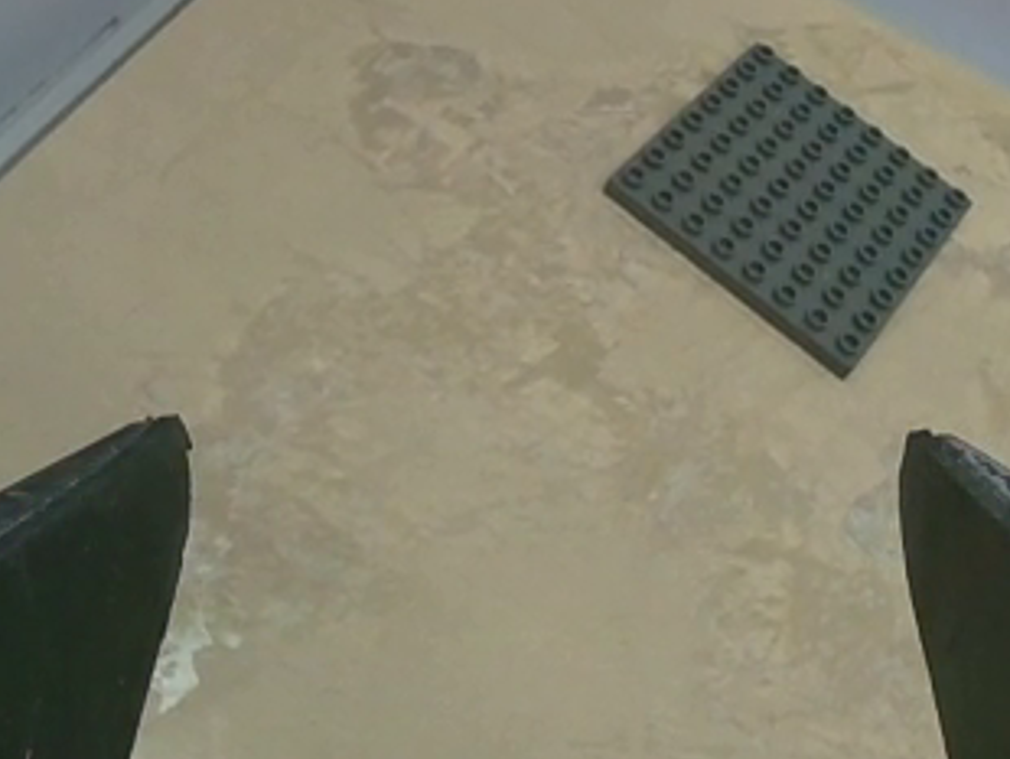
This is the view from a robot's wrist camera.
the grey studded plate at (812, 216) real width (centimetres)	12.5
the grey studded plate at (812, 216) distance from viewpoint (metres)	0.555
